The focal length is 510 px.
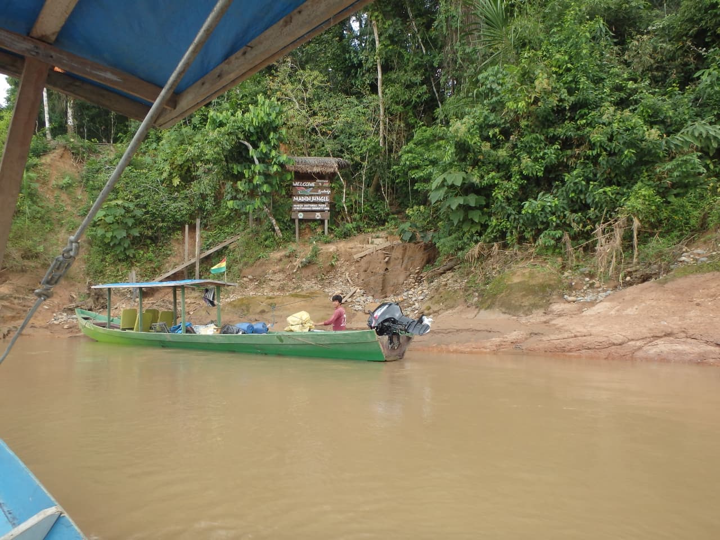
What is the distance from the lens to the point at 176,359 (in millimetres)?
10242

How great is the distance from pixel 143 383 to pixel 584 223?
9.37 meters

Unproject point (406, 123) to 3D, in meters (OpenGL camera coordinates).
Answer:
(1.55, 4.89, -17.09)

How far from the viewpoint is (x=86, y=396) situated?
6789mm

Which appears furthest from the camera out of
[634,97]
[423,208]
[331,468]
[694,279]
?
[423,208]

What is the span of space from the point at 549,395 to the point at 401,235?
8.87m

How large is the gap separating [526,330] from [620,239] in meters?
2.76

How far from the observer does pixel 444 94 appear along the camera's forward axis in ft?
56.5

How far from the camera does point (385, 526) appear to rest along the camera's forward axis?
3.17 metres

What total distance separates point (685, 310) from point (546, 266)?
2975 mm

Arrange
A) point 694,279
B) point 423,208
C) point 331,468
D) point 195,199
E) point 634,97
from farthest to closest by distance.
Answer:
1. point 195,199
2. point 423,208
3. point 634,97
4. point 694,279
5. point 331,468

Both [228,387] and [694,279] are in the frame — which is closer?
[228,387]

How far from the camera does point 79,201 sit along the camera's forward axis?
19.9m

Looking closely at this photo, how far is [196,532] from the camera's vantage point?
3086 mm

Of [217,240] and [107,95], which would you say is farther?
[217,240]

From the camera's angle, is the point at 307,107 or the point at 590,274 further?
the point at 307,107

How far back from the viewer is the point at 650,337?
8641mm

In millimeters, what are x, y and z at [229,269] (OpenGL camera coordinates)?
(-4199, 27, -16438)

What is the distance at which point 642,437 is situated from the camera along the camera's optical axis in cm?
474

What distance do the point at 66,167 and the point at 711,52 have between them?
21.6 m

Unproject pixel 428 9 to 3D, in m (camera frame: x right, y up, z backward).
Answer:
(2.34, 8.84, -17.39)

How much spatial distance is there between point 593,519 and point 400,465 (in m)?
1.46

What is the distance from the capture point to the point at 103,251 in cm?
1741
